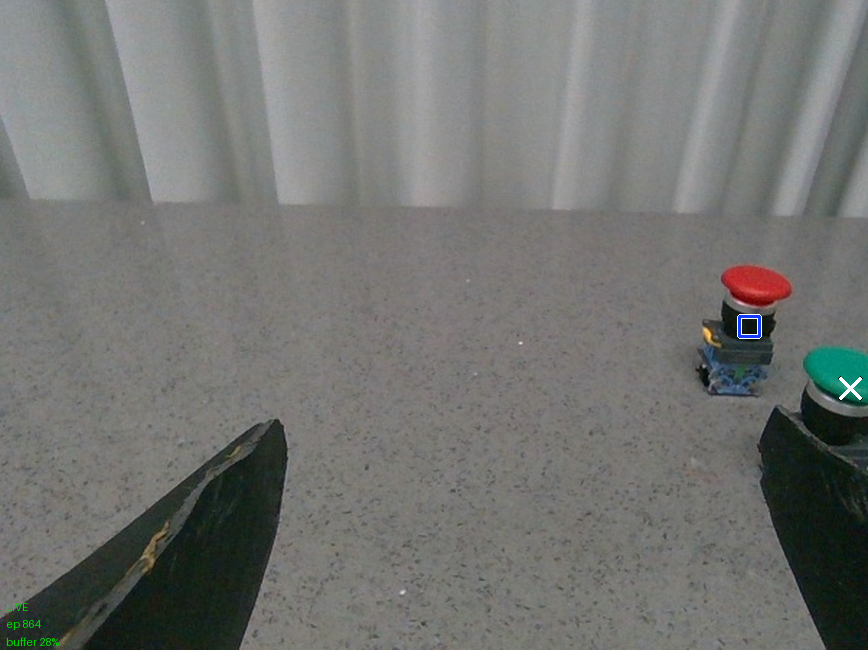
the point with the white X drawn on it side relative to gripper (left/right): right
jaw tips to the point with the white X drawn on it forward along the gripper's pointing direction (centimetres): 12.3
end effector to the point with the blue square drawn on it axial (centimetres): 21.2
